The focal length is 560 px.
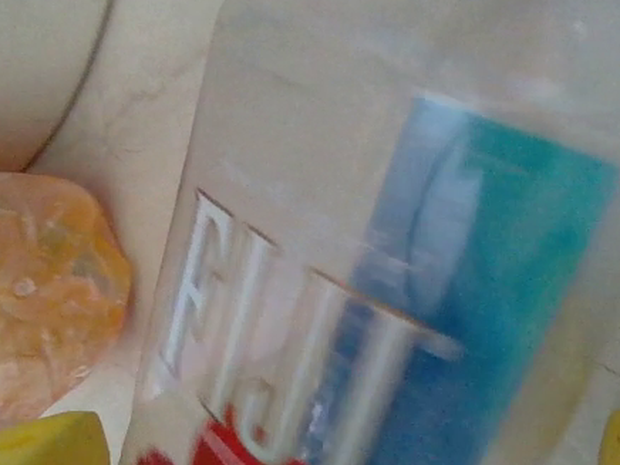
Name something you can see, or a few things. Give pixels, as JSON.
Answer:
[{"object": "glossy blue-and-teal label", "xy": [465, 287]}]

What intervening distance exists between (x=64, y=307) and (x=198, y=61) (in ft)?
0.23

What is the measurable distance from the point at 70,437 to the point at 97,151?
0.318 feet

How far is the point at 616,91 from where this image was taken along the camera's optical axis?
8.7 cm

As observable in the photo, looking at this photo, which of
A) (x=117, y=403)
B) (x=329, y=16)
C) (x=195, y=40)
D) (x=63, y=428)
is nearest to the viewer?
(x=63, y=428)

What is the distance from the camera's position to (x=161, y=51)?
14.3 cm

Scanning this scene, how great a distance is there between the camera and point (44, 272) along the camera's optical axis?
0.458 ft

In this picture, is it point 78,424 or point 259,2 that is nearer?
point 78,424

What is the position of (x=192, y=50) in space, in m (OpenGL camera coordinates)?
(-0.028, 0.044, -0.137)

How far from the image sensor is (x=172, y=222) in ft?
0.48

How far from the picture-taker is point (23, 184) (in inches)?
5.65

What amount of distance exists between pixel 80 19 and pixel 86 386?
0.11 m

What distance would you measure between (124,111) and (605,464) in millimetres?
138

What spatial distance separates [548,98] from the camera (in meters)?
0.09

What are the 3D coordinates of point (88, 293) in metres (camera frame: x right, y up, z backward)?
(-0.057, -0.016, -0.148)

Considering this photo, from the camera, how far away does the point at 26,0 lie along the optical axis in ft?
0.43

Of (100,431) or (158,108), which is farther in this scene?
(158,108)

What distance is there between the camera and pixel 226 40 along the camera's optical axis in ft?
0.42
